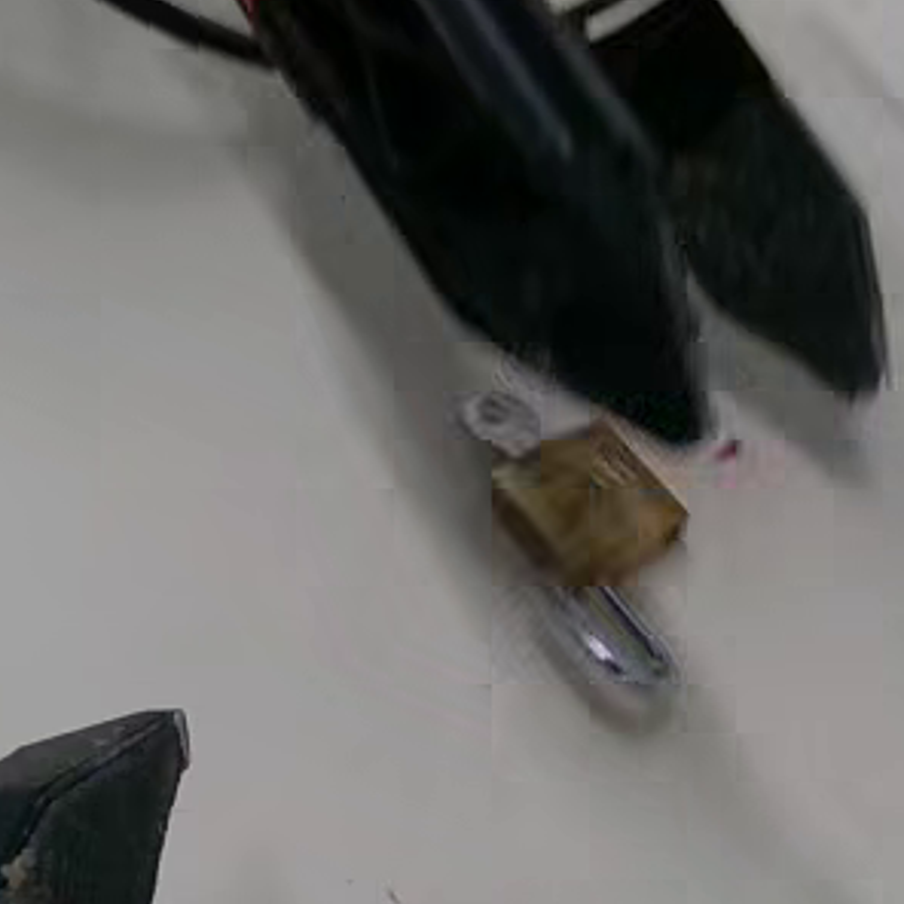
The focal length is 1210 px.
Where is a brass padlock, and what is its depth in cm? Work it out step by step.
Location: (584, 505)
Endpoints: (539, 449), (637, 569)
Size in pixels = √((637 − 539)² + (569 − 449)²) = 155 px
Physical size ≈ 2.6 cm
Distance = focal length × physical size / size in pixels = 1210 × 2.6 / 155 = 20.3 cm
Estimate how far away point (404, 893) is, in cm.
16.5
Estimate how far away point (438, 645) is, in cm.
18.6
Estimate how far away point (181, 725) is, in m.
0.105
